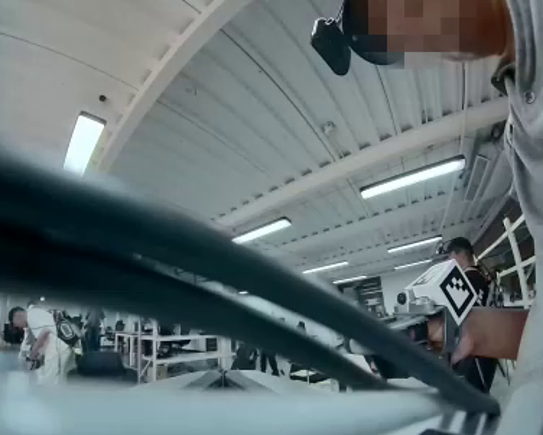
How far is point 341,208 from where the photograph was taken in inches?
145.58

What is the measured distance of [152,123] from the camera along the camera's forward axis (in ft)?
5.661

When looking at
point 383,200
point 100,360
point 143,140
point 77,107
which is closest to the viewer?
point 100,360

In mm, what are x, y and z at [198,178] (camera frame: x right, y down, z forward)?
(-845, -487, 2522)

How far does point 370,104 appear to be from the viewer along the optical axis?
1976mm

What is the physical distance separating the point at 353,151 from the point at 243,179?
130.6 centimetres

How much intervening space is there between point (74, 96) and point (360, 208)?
3.981 meters

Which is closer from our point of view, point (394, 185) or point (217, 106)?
point (217, 106)

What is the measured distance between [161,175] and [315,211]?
2414 millimetres

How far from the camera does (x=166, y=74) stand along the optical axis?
1.240m

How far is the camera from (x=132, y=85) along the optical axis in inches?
53.92

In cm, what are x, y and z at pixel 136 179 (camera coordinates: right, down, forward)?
(-155.1, -50.7, 227.8)

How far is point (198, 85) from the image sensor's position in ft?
5.141

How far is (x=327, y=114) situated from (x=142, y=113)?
157.1 cm

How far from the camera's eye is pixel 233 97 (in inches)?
68.07

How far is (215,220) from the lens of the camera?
348.8 cm

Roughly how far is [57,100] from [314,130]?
227.8 centimetres

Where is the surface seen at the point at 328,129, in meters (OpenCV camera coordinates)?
(0.562, -0.852, 2.151)

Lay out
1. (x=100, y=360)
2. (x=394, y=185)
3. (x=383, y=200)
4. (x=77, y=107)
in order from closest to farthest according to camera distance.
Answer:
1. (x=100, y=360)
2. (x=77, y=107)
3. (x=394, y=185)
4. (x=383, y=200)

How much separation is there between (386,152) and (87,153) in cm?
282.9

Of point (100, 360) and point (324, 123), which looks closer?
point (100, 360)

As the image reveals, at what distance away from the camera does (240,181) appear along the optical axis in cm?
273.0

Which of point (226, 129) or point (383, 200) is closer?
point (226, 129)
